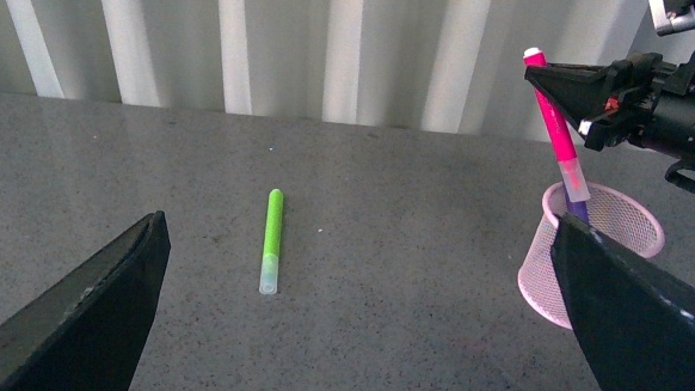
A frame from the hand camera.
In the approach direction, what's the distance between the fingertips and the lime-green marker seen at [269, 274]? 23.6 cm more.
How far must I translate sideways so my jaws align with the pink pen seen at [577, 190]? It's 20.6 cm to the right.
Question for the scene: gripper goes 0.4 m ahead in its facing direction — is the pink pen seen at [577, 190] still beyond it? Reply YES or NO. NO
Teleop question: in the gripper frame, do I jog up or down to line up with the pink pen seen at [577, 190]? In the gripper frame, pointing straight at the pink pen seen at [577, 190] requires the gripper to move down.
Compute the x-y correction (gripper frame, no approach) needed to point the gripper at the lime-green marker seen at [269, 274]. Move the gripper 4.8 cm to the left and 26.1 cm down.
